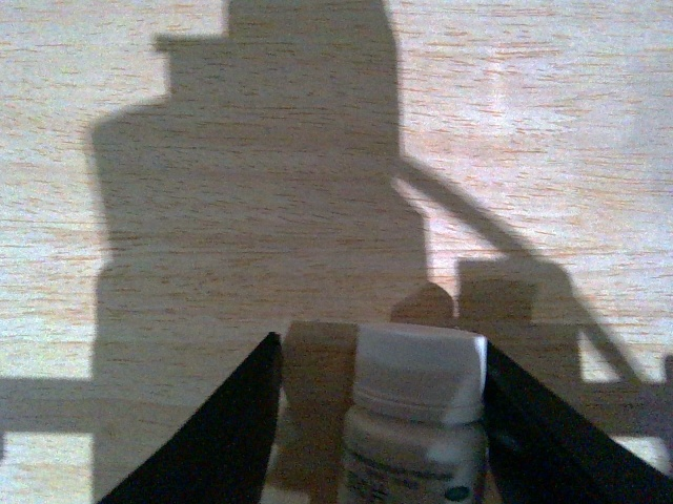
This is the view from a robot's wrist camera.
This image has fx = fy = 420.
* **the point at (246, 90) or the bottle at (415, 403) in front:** bottle at (415, 403)
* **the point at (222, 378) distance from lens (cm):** 10.4
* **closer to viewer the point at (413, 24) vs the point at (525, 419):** point at (525, 419)
